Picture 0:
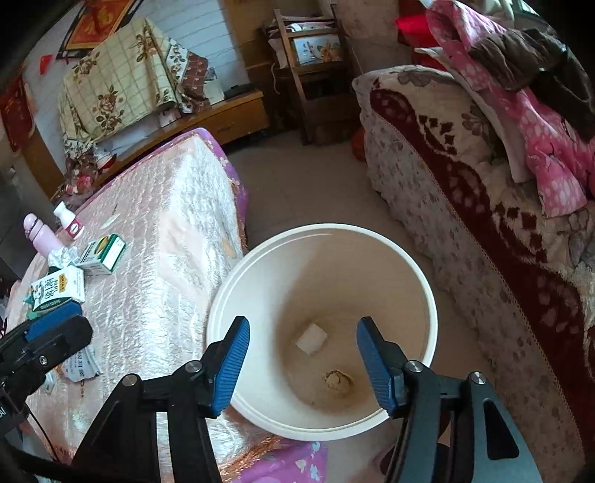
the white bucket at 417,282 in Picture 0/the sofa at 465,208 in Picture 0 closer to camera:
the white bucket
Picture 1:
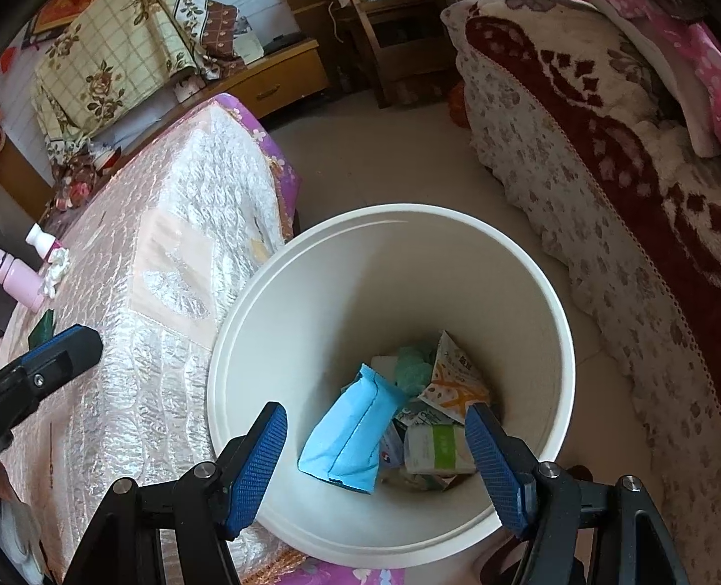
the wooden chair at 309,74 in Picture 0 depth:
37.5 in
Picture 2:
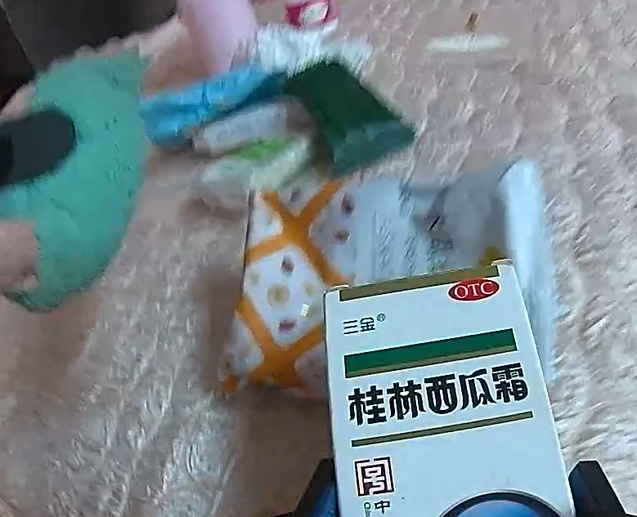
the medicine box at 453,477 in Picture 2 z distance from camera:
3.7 in
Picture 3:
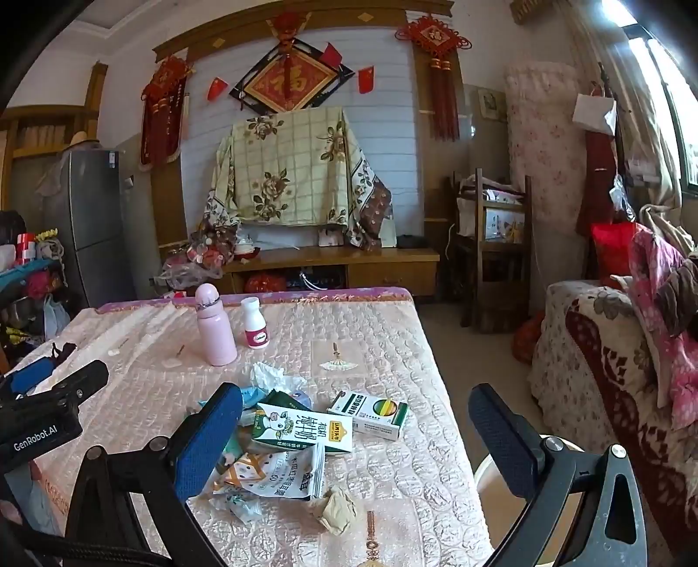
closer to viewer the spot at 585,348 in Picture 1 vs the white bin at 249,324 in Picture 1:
the white bin at 249,324 in Picture 1
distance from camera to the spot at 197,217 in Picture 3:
66.6 in
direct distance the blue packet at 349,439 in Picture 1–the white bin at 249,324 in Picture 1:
5.5 in
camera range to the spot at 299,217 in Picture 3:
64.0 in
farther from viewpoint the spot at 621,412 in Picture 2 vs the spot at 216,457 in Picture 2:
the spot at 216,457 in Picture 2
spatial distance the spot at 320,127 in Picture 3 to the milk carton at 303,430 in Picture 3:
65.6 in
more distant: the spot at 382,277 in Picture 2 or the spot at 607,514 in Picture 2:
the spot at 382,277 in Picture 2
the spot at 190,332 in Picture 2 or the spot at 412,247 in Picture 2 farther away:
the spot at 190,332 in Picture 2
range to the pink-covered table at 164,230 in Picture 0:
10.3 in
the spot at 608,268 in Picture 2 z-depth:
6.8 in
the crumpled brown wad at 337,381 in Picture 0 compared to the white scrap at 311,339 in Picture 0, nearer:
the crumpled brown wad
